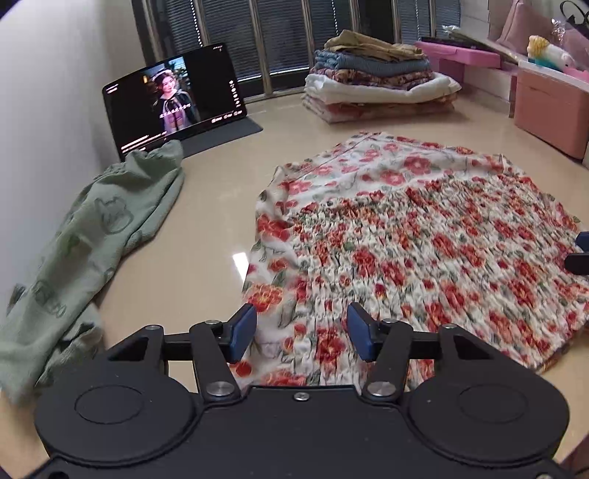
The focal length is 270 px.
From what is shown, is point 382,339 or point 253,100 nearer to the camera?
point 382,339

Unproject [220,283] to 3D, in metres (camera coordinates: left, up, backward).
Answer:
(0.063, -0.031, -0.203)

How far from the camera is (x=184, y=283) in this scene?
0.680 ft

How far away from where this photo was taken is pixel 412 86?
40.1 cm

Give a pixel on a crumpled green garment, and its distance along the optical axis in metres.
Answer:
[92,236], 0.217 metres

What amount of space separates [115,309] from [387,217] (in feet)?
0.82

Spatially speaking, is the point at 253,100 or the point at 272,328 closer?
the point at 272,328

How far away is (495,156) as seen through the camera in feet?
0.91

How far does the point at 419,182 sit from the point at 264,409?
0.27m

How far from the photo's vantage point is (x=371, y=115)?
420 mm

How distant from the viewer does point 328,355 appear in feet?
0.48

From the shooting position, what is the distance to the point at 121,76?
517 mm

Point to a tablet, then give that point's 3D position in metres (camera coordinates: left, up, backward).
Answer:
(173,100), at (0.264, 0.291, -0.464)

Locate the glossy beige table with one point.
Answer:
(221, 177)

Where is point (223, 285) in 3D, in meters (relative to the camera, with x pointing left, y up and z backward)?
(0.060, -0.032, -0.201)

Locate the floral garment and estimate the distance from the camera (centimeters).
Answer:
[423, 236], 20.4 centimeters

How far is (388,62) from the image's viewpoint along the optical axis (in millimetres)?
391

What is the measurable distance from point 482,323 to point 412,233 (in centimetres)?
9.4

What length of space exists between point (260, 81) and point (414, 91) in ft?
1.43

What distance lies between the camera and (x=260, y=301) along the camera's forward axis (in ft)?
0.59

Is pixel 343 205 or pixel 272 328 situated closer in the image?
pixel 272 328
